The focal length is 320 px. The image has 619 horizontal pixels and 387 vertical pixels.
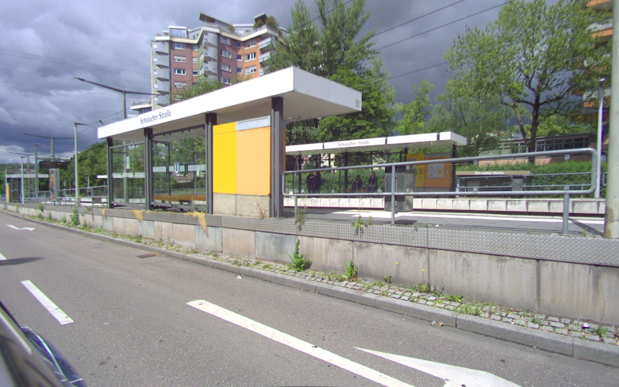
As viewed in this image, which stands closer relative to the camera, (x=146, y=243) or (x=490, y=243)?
(x=490, y=243)

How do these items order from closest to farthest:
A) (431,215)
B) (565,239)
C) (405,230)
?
(565,239) < (405,230) < (431,215)

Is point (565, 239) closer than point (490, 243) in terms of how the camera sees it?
Yes

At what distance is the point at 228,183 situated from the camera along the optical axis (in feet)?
23.9

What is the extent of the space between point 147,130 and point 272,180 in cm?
595

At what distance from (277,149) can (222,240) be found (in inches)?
103

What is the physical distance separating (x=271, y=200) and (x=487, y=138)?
111 ft

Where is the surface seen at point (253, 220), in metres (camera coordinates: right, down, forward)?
(-1.04, 0.56, 6.59)

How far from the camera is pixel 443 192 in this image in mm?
4242

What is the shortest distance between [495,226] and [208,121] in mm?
6347

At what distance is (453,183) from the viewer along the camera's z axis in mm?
14543

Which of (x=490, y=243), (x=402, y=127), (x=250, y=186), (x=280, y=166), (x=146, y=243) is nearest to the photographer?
(x=490, y=243)

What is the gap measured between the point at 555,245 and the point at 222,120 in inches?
304

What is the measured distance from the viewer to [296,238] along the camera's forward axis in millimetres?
5839

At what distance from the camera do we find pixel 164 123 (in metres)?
9.31

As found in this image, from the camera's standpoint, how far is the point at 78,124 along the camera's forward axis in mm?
15730

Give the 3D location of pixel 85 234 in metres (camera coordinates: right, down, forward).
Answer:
(-8.52, 1.59, 12.51)

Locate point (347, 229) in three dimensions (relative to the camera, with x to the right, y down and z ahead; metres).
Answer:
(0.68, 0.58, 5.15)

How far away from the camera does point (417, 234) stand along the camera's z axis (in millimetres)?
4313

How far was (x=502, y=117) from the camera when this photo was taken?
107ft

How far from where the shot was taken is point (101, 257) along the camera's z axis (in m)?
7.91

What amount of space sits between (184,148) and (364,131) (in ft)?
128

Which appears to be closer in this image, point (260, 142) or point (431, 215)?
point (431, 215)
